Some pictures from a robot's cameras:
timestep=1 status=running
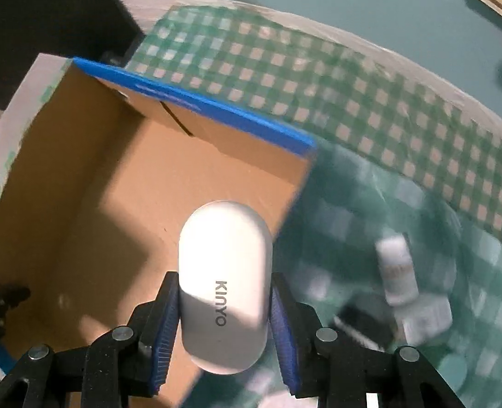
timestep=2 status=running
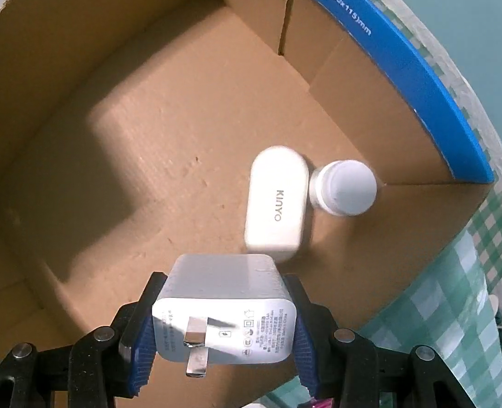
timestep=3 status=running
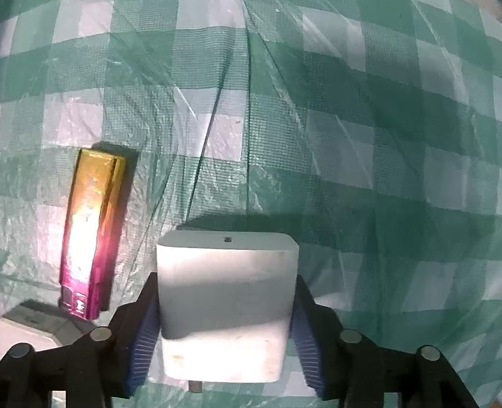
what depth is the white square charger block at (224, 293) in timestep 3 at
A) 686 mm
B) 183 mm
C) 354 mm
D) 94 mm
D)
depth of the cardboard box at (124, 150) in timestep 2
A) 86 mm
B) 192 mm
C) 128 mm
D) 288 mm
B)
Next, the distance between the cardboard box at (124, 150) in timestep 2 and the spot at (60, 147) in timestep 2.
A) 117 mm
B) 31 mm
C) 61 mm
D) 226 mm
C)
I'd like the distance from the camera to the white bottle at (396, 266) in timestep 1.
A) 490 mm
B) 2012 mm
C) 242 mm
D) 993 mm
C)
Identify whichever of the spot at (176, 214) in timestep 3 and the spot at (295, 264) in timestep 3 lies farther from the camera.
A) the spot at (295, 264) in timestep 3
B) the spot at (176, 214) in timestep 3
B)
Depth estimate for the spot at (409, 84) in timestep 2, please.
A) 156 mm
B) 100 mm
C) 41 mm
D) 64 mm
B)
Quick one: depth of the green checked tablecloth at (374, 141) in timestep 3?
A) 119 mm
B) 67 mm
A)
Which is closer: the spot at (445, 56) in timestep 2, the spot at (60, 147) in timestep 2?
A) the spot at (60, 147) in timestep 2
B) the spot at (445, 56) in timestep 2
A)
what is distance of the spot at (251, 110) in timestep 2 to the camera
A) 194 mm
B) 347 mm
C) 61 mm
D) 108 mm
A)
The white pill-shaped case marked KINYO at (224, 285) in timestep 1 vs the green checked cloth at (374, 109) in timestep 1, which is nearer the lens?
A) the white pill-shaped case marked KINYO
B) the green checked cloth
A)
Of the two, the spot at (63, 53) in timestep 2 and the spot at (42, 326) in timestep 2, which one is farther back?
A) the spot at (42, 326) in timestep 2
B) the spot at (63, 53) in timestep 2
A)
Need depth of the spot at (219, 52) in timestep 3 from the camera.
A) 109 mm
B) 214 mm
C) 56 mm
A)
